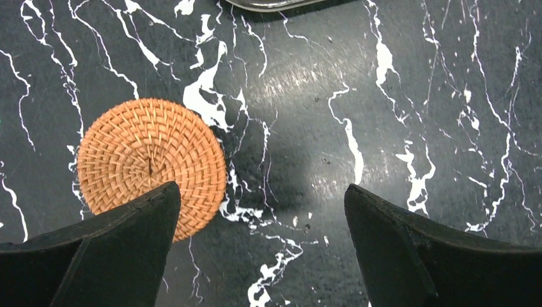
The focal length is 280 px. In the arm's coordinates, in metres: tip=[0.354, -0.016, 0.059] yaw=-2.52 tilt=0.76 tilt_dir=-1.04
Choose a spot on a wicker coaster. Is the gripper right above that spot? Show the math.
Wicker coaster: pixel (149, 144)
Spot straight below the gripper: (257, 173)
Error right in the picture ≈ -0.071 m
Error up in the picture ≈ 0.021 m
Picture right, in the arm's axes = (cos(yaw), sin(yaw)) = (cos(-2.52), sin(-2.52)) = (-0.813, -0.582)
Picture up, in the arm's axes = (-sin(yaw), cos(yaw)) = (0.582, -0.813)
Move = error right * picture right + error up * picture up = -0.071 * (-0.813, -0.582) + 0.021 * (0.582, -0.813) = (0.070, 0.024) m
Goal = tip + move = (0.354, -0.016) + (0.070, 0.024) = (0.424, 0.008) m
Length of the move = sqrt(0.070^2 + 0.024^2) = 0.074 m
Lined up (within 0.02 m)? 0.074 >= 0.02, so no
